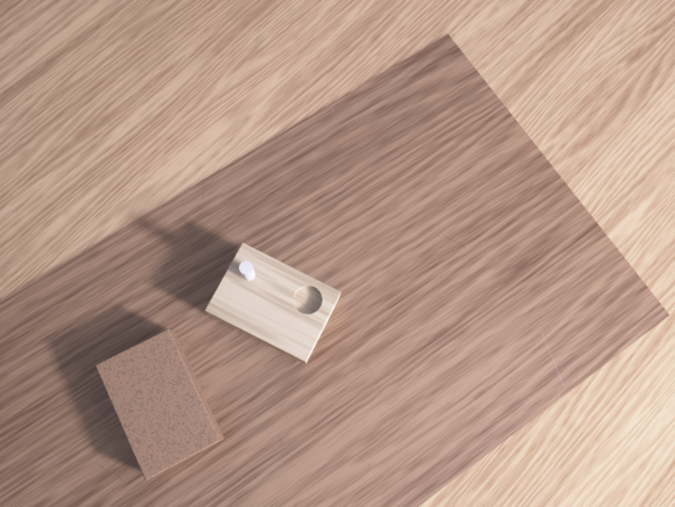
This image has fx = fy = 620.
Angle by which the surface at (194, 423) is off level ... 0 degrees
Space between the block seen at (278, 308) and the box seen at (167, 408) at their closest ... 0.03 metres
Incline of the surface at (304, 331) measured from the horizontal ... 0 degrees
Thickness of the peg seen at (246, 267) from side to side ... 0.01 metres
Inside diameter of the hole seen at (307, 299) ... 0.02 metres
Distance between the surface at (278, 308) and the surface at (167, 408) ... 0.11 metres
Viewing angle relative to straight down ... 14 degrees
